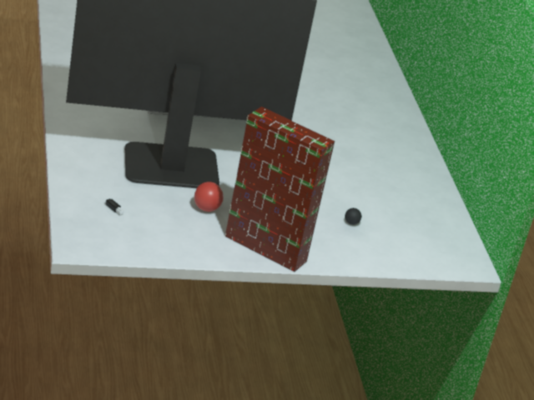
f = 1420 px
**Of the two, the box seen at (279, 188) and the spot at pixel (103, 110), which one is farther back? Answer in a sentence.**
The spot at pixel (103, 110) is deeper.

**Of the two, the spot at pixel (224, 287) and the spot at pixel (236, 232), which one is farther back? Answer in a sentence.**
The spot at pixel (224, 287) is deeper.

**Of the two, the spot at pixel (66, 0) and the monitor seen at (187, 70), which one is farther back? Answer in a sentence.**
The spot at pixel (66, 0) is deeper.

**depth from camera for the ball seen at (353, 216)
Tell me briefly.**
About 3.24 m.

**I want to know how far the spot at pixel (296, 169) is from the camera. Answer in a sentence.**
I'd say 2.96 m.

**What is the true 3D distance from the ball seen at (353, 216) to the box seen at (279, 188)? Answer in a sentence.**
My estimate is 0.30 m.

